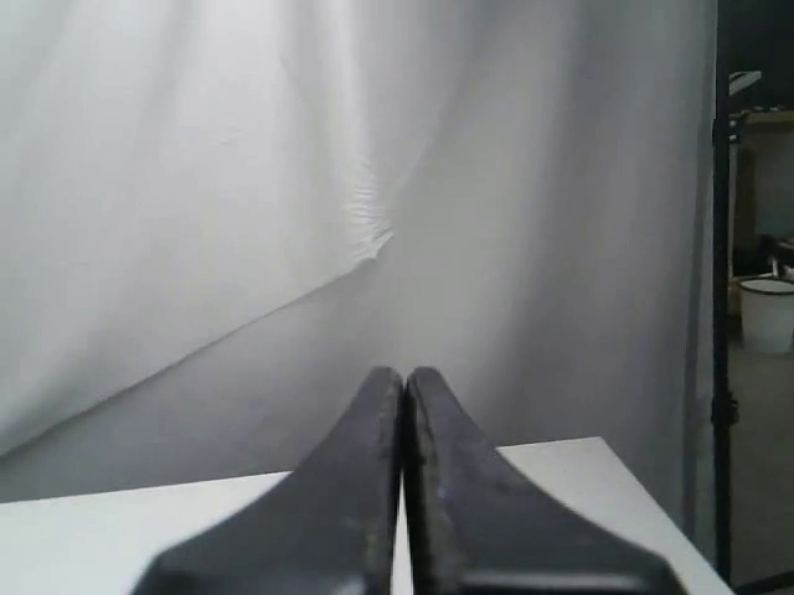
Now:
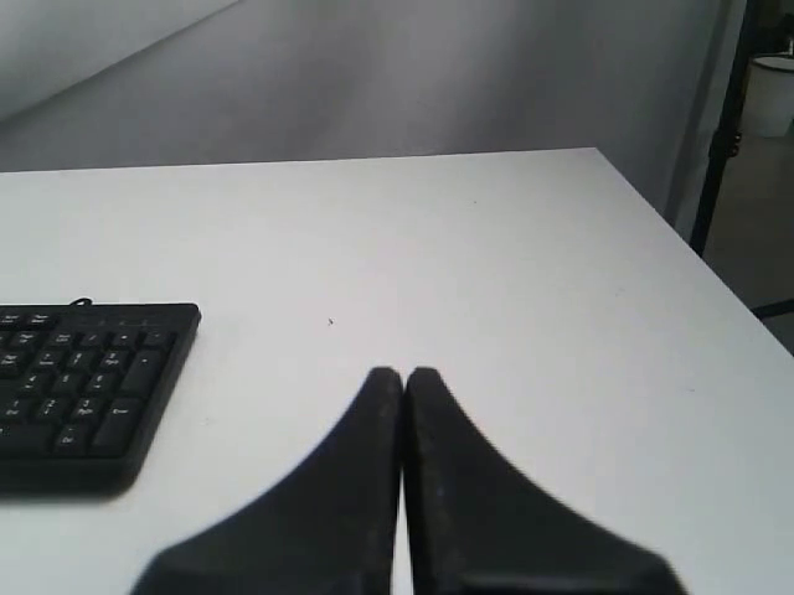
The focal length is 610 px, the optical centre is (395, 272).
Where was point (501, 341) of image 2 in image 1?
out of view
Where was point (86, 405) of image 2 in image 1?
out of view
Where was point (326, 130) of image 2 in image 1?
hidden
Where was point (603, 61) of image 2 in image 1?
[594, 347]
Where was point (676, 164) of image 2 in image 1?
[680, 434]
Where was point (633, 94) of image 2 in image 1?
[627, 374]
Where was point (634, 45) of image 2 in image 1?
[620, 332]
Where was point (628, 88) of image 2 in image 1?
[621, 369]
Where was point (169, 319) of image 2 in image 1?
out of view
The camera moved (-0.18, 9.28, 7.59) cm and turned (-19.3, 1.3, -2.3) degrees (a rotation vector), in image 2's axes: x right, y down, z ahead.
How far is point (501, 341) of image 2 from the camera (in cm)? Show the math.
Same point in image 1: out of view, so can't triangulate
Depth ≈ 38.9 cm
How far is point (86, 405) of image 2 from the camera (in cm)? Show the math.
Same point in image 1: out of view, so can't triangulate
Depth ≈ 32.3 cm
